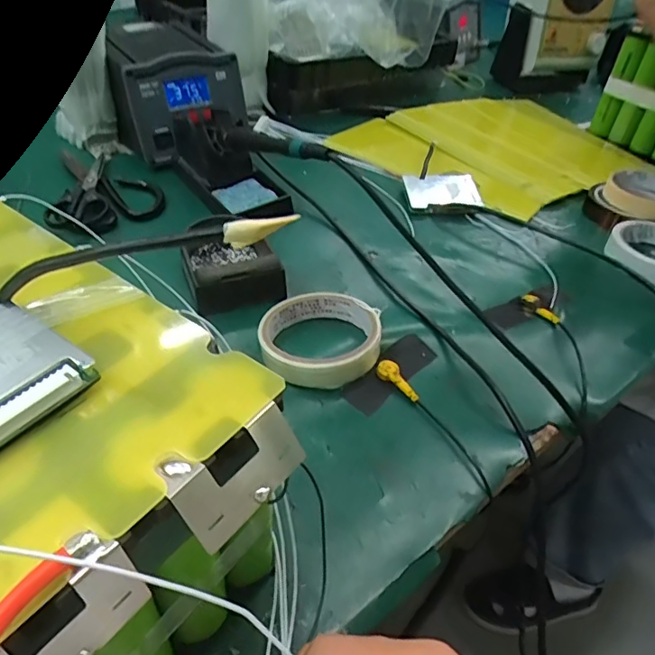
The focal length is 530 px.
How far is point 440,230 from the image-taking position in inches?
22.12

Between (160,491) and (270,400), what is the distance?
0.162ft

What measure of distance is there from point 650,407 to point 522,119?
0.464 m

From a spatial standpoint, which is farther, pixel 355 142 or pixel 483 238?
pixel 355 142

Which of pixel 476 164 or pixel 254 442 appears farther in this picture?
pixel 476 164

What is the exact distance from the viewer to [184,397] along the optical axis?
19.0 centimetres

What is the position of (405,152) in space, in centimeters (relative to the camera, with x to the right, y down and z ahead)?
(11.1, -24.9, 76.8)

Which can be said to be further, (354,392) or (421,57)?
(421,57)

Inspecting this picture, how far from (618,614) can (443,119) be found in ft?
3.141

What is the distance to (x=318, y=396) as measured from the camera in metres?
0.378

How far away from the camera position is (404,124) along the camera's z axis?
2.442 ft

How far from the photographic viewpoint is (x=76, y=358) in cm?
18.6

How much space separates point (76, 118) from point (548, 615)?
1.079 metres

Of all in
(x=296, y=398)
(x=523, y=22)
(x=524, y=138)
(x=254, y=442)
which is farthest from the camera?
(x=523, y=22)

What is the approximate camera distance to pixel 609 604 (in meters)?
1.018

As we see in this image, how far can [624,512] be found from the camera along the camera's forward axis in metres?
0.723

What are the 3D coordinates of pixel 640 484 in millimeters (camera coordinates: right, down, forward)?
(411, 208, 701)

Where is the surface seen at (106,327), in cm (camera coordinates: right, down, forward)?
(-8.9, 0.0, 21.3)

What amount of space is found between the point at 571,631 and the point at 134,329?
1143mm

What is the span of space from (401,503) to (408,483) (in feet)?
0.049

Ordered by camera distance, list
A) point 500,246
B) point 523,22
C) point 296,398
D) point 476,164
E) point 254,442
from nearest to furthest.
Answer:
point 254,442, point 296,398, point 500,246, point 476,164, point 523,22

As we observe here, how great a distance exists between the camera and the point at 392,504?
320 millimetres

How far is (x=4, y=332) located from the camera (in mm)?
194
